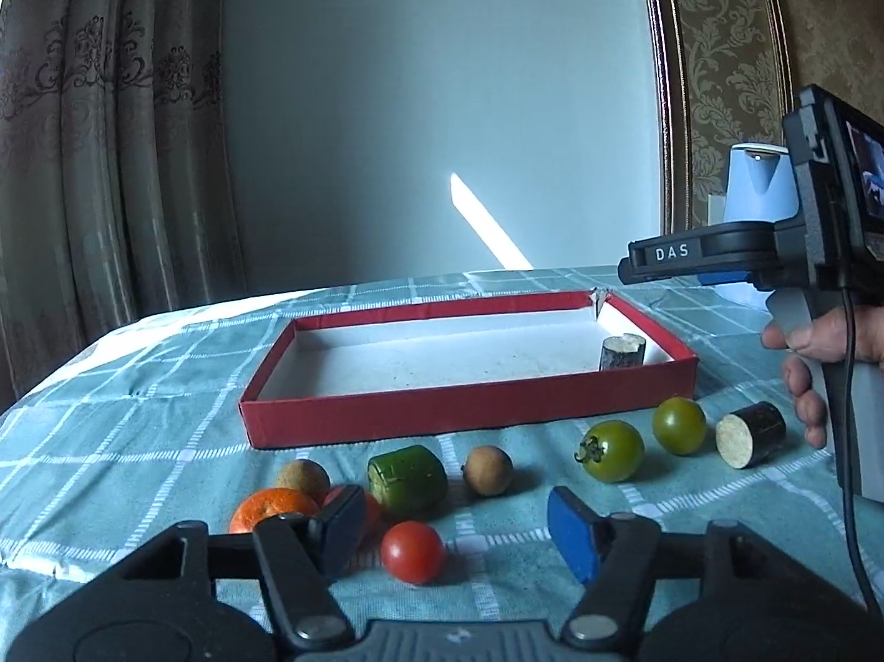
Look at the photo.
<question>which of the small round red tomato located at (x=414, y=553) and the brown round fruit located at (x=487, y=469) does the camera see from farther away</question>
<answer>brown round fruit</answer>
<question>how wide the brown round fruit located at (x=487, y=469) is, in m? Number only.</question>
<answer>0.025</answer>
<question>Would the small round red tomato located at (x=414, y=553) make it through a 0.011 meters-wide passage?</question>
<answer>no</answer>
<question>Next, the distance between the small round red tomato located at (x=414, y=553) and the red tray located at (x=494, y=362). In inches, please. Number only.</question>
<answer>9.3</answer>
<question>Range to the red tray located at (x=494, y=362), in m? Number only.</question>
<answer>0.389</answer>
